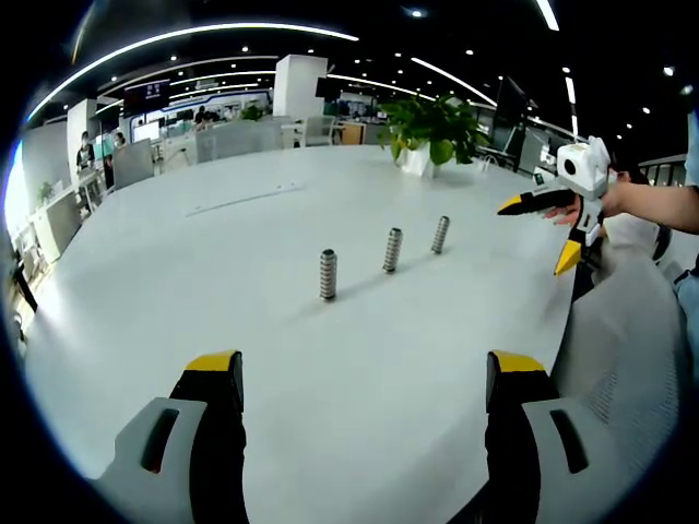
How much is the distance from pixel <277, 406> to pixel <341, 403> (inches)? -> It comes to 1.9 in.
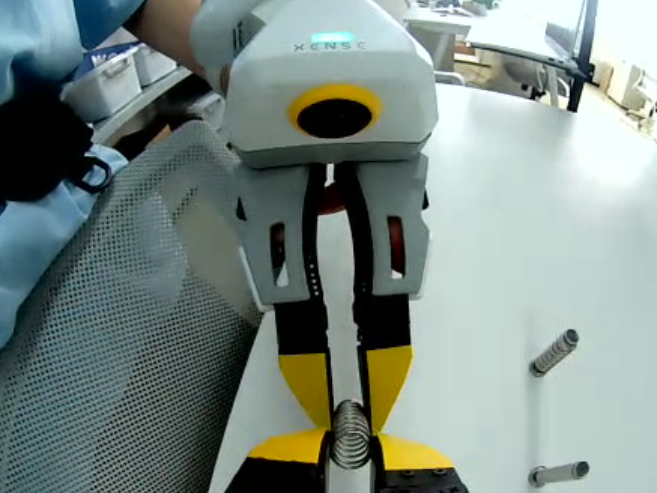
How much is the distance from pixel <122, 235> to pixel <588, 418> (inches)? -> It comes to 15.6 in.
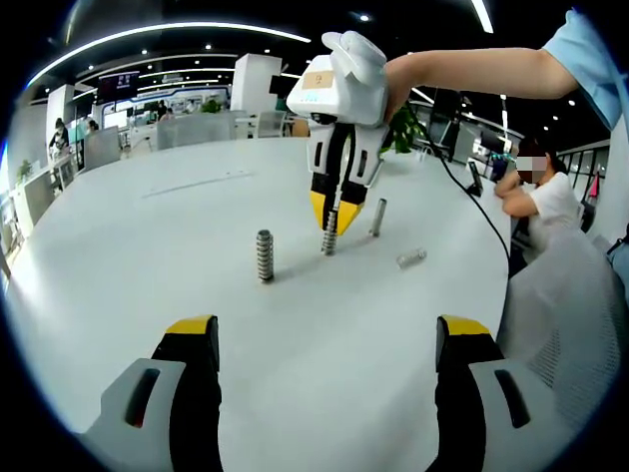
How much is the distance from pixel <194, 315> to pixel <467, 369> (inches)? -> It comes to 7.9 in.
